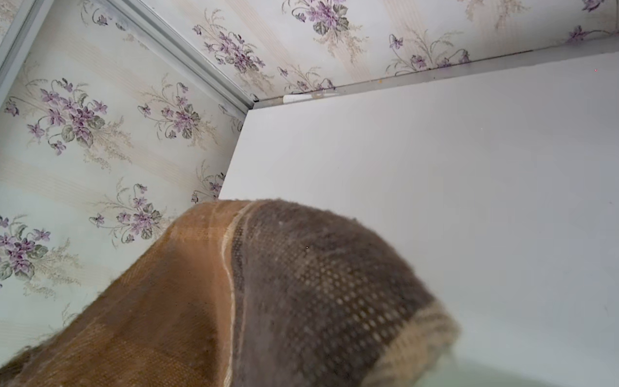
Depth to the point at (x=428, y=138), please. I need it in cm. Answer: The camera is 45.2 cm from the point at (x=428, y=138).
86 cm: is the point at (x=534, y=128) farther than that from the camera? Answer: Nope.
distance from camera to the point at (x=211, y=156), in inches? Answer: Looks like 30.1 in.
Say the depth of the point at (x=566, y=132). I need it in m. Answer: Looks like 0.360 m.
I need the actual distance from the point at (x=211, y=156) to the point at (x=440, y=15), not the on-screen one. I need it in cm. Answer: roughly 52.4 cm
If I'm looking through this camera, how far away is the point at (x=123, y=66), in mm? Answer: The depth is 612 mm.
